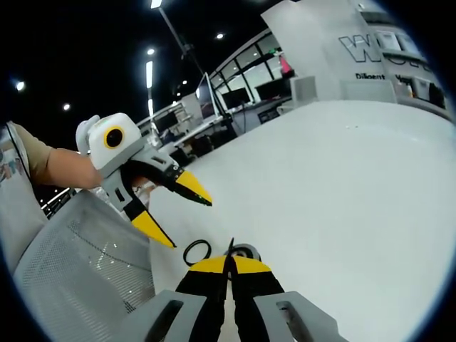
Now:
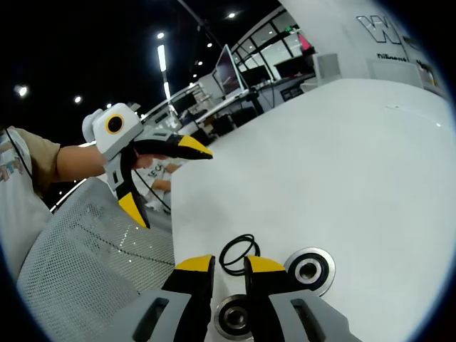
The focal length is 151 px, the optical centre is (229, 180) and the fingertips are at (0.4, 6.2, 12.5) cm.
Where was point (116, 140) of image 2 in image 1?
[114, 155]
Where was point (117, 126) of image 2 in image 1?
[117, 140]
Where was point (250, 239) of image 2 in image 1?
[206, 242]
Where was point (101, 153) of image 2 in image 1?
[97, 169]
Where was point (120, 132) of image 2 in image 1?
[119, 147]
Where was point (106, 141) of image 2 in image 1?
[103, 156]
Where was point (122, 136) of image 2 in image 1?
[121, 152]
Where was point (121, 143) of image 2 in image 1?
[119, 159]
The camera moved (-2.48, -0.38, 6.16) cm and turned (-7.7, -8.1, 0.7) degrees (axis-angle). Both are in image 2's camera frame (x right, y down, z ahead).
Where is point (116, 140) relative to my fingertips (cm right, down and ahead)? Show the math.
Match in image 1: (114, 155)
Lens distortion: too large to triangulate
Depth ≈ 16.6 cm
Right of the camera ≈ -16.2 cm
Down from the camera ≈ -5.9 cm
Offset = (right, down, depth) - fingertips = (-16.2, -5.9, 16.6) - (0.4, 6.2, 12.5) = (-16.6, -12.1, 4.1) cm
Between the fingers? no
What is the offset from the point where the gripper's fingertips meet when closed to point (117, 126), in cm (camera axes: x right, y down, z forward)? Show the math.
Match in image 1: (117, 140)
Lens distortion: too large to triangulate
Depth ≈ 16.2 cm
Right of the camera ≈ -16.0 cm
Down from the camera ≈ -7.8 cm
Offset = (right, down, depth) - fingertips = (-16.0, -7.8, 16.2) - (0.4, 6.2, 12.5) = (-16.4, -14.0, 3.7) cm
Between the fingers? no
